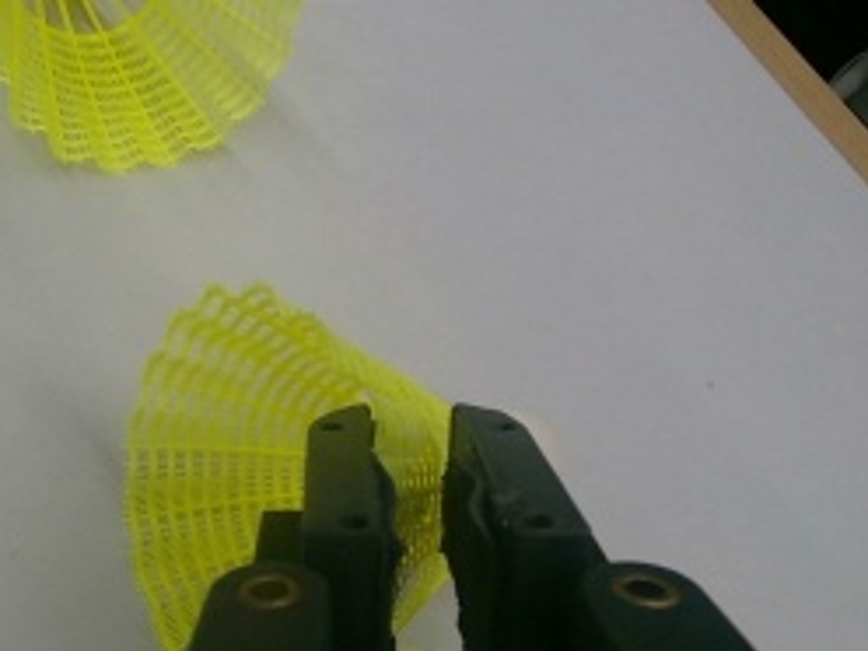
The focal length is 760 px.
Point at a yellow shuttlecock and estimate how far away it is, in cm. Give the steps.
Location: (134, 71)
Edges: (5, 87), (267, 87)
Span in pixels = 267 - 5 = 262 px
True span ≈ 5.7 cm
Depth = focal length * true span / span in pixels = 760 * 5.7 / 262 = 16.5 cm
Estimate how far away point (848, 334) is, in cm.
25.5
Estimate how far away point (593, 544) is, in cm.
7.6
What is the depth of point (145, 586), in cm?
12.2
